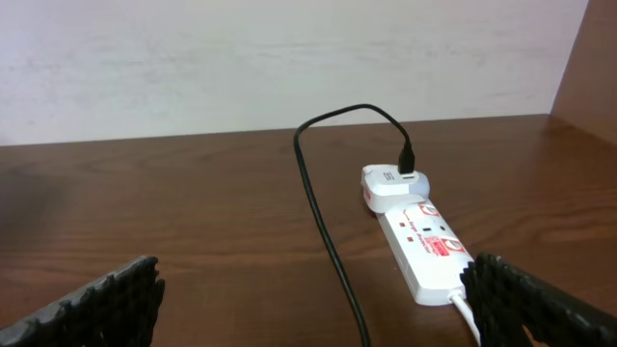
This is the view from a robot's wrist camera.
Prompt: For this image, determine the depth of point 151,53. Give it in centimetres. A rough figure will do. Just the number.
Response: 53

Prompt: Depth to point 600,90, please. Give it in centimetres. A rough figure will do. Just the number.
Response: 54

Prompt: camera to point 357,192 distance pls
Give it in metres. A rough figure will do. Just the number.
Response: 0.42

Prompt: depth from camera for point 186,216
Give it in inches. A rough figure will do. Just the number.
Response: 15

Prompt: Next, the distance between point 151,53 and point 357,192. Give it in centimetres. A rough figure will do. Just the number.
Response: 42

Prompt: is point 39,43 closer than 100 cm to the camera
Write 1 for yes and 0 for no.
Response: 1

